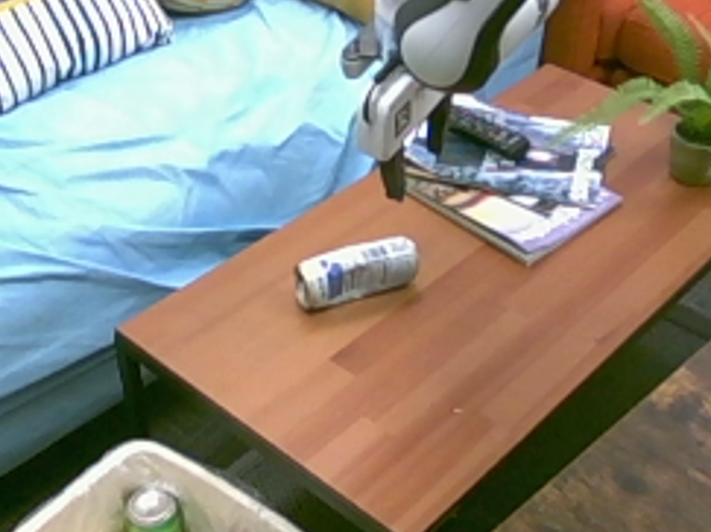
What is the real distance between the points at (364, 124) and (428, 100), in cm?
9.7
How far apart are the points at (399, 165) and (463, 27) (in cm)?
27.8
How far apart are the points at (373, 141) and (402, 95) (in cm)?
5.4
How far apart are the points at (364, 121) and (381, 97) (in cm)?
3.1
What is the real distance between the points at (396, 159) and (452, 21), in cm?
26.6
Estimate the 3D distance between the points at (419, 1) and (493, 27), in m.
0.07
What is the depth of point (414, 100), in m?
1.16
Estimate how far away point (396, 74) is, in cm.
113.7
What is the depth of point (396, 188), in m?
1.24
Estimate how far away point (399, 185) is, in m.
1.23
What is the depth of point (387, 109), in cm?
111.6
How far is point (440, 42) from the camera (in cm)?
96.9
